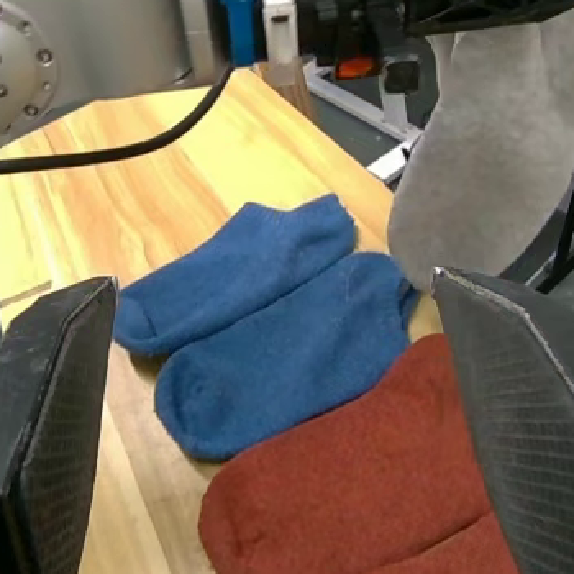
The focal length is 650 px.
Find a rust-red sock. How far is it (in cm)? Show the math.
Location: (343, 497)
Edges: (310, 422), (398, 560)
Size in pixels = √((398 − 310)² + (560 − 422)²) = 164 px
Actual size ≈ 7.5 cm
Distance from the camera = focal length × actual size / size in pixels = 650 × 7.5 / 164 = 29.7 cm
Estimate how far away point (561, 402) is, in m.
0.068
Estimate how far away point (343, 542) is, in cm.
29.0
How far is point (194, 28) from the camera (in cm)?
22.9
